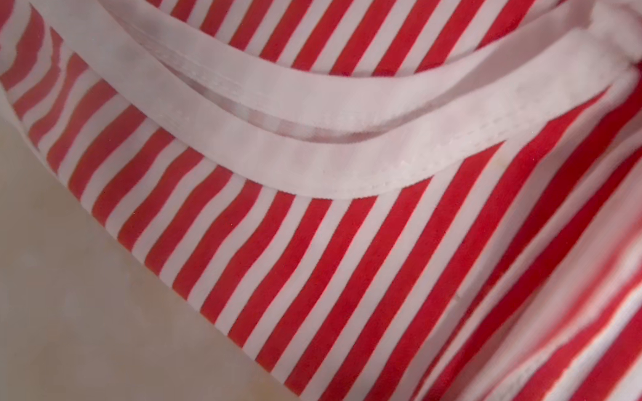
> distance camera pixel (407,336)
3.8 in.
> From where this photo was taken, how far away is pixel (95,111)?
5.0 in.
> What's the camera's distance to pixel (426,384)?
3.7 in.
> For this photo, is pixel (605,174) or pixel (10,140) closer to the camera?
Pixel (605,174).
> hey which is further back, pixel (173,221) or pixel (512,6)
Pixel (173,221).
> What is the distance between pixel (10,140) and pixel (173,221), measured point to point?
2.4 in.
